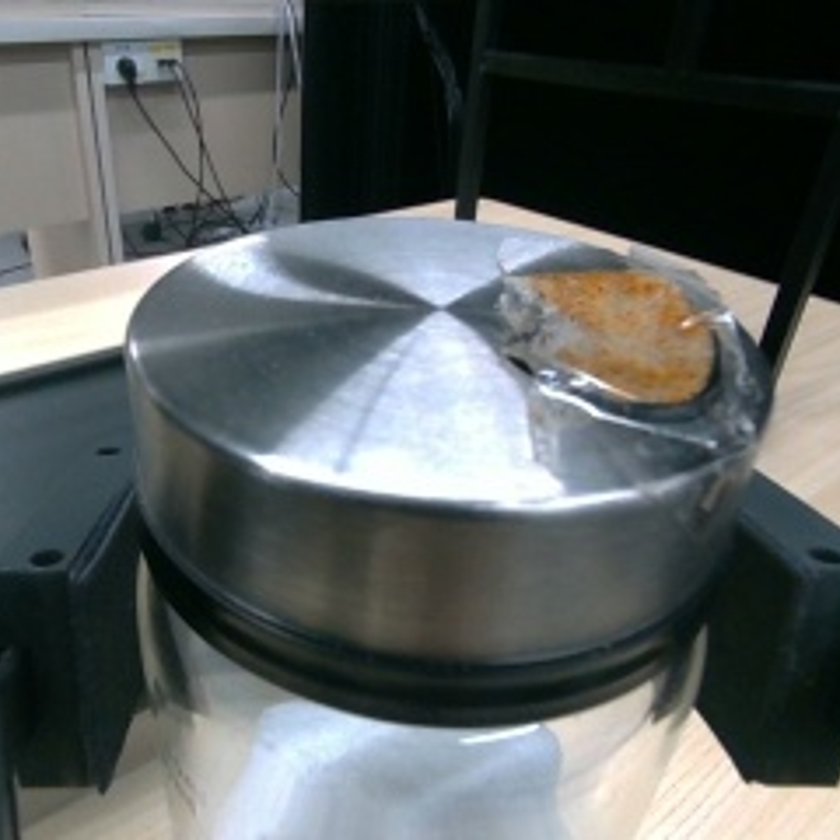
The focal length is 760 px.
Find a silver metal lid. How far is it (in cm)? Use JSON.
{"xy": [428, 509], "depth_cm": 5.4}
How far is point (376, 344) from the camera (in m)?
0.071
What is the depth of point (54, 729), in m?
0.072
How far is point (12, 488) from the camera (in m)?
0.298
